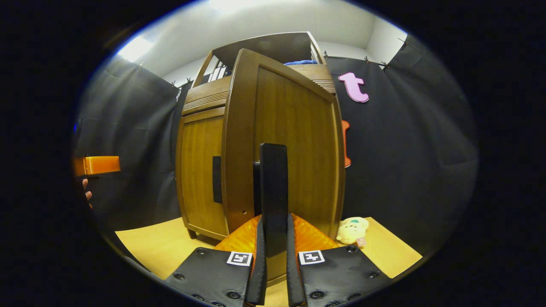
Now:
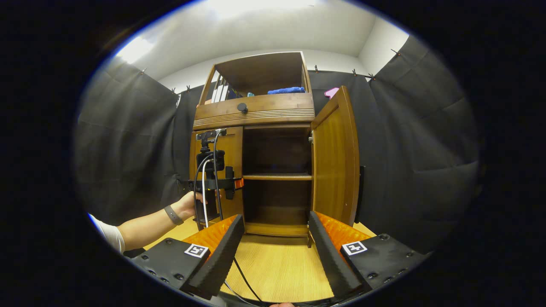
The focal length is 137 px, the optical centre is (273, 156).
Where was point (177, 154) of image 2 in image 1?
[175, 149]
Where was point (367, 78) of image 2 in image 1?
[381, 66]
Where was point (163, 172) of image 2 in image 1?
[160, 169]
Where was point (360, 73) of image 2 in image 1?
[372, 61]
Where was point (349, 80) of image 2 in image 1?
[362, 67]
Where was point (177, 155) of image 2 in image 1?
[175, 151]
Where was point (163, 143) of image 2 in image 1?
[160, 138]
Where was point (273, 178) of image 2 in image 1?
hidden
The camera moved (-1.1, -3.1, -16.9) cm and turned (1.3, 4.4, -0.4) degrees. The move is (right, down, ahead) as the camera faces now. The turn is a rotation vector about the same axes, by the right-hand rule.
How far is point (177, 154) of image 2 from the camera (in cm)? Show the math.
Same point in image 1: (175, 149)
Lens distortion: too large to triangulate
Depth ≈ 110.3 cm
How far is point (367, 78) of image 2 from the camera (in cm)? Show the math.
Same point in image 1: (381, 66)
Lens distortion: too large to triangulate
Depth ≈ 96.7 cm
